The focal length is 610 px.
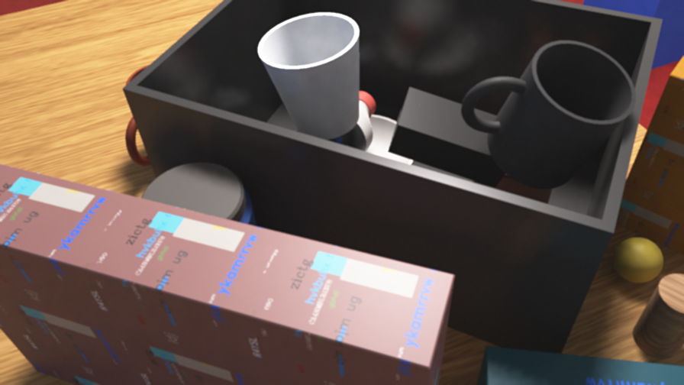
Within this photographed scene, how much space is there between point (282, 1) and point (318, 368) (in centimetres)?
46.2

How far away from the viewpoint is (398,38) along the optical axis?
65.1 centimetres

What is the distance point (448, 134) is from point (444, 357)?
184 mm

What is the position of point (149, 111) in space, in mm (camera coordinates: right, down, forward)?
(-158, -66, 500)

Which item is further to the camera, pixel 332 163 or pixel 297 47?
pixel 297 47

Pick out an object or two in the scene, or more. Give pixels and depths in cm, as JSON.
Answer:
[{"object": "mug", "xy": [543, 127], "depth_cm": 43.0}, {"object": "cup", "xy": [319, 85], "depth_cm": 49.5}, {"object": "cylinder", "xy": [663, 319], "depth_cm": 46.4}, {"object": "ball", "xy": [638, 260], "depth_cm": 51.9}]

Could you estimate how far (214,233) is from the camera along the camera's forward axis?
34.9cm

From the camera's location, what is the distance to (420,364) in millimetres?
288

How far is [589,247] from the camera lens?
0.386m

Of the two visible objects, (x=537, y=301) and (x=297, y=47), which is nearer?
(x=537, y=301)

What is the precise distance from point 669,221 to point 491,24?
245 mm

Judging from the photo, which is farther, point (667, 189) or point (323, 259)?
point (667, 189)

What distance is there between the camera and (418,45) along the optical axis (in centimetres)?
64.6

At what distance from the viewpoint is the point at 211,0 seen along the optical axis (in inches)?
36.39

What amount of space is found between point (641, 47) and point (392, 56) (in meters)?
0.249

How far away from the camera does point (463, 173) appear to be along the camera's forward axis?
0.519 meters

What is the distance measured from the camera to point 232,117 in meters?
0.462

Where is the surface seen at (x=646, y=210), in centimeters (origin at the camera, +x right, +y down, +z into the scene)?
(27.9, 1.6, 55.8)
